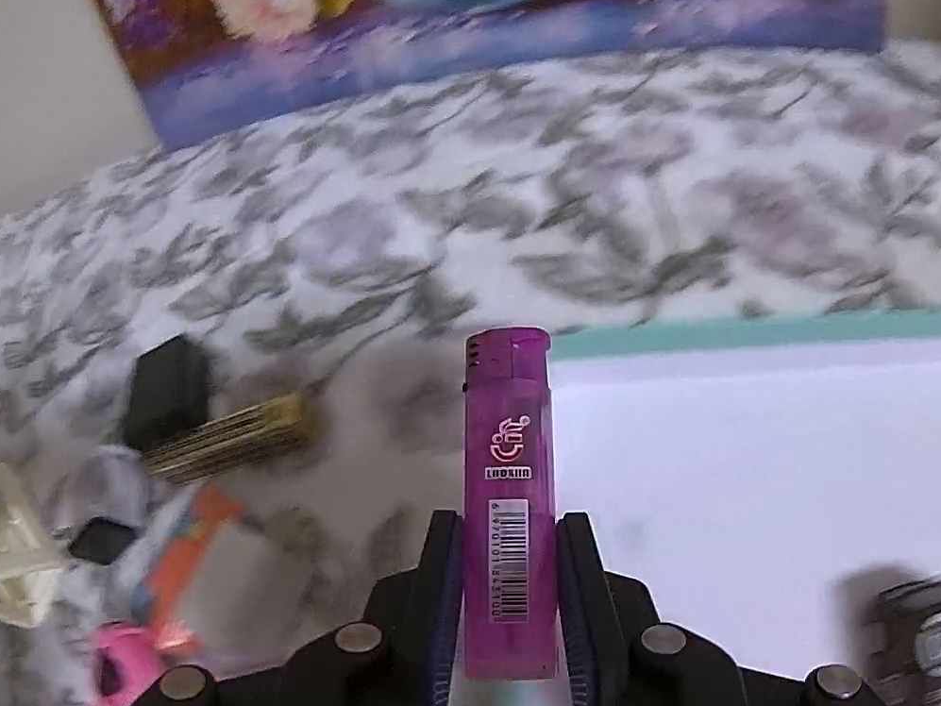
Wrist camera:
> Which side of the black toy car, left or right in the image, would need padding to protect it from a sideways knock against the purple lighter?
left
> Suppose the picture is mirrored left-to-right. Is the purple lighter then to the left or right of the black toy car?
right
